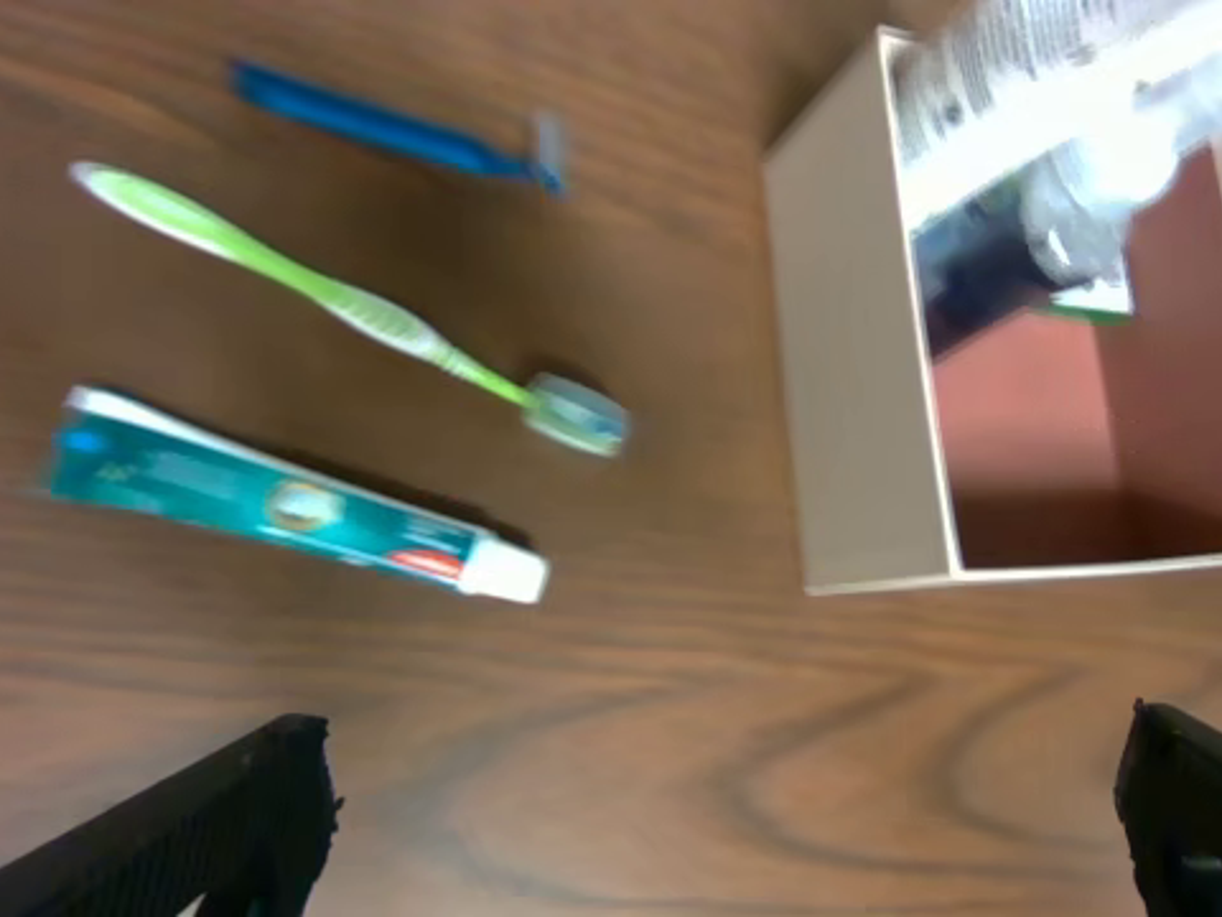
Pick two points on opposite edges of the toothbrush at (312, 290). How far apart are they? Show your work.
Physical size ≈ 19.2 cm
Opposite edges: (72, 176), (621, 438)
Size in the image = √((621 − 72)² + (438 − 176)²) = 608 px
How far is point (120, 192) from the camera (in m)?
0.258
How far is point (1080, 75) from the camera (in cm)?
23.5
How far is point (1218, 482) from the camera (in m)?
0.360
